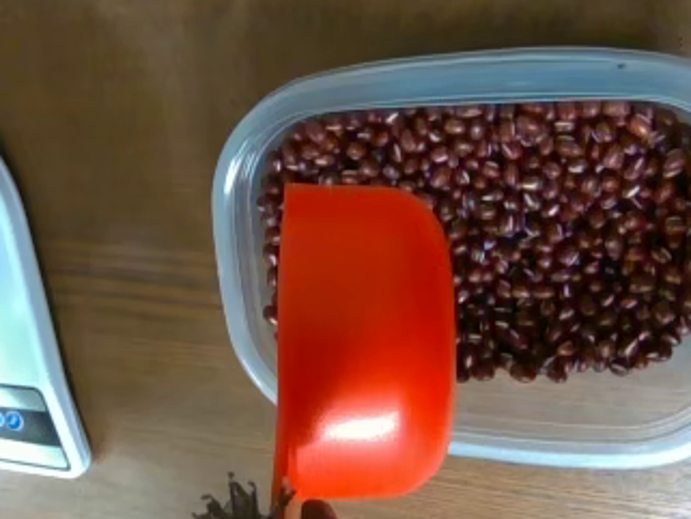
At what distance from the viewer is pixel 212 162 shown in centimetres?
30.0

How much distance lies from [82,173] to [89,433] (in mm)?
148

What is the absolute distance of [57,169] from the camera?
326 millimetres

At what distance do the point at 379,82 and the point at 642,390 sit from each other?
144 millimetres

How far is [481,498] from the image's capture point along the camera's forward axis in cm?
31.2

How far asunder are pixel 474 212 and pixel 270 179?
0.223 ft

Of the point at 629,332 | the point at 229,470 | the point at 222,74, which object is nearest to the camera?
the point at 629,332

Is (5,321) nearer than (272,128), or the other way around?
(272,128)

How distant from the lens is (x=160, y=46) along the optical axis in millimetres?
290

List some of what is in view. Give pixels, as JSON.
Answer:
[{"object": "empty red scoop", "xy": [358, 330]}]

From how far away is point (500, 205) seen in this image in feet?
0.77

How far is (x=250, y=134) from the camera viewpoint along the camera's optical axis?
210 mm

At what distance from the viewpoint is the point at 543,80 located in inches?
7.20

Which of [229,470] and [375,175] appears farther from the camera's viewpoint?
[229,470]

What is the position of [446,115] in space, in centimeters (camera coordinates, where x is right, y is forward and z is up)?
(3.1, 22.5, 4.5)

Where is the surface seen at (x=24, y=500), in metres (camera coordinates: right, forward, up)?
(-0.198, 0.412, -0.149)

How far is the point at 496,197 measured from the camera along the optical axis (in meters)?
0.23

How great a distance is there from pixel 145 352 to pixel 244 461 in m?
0.07
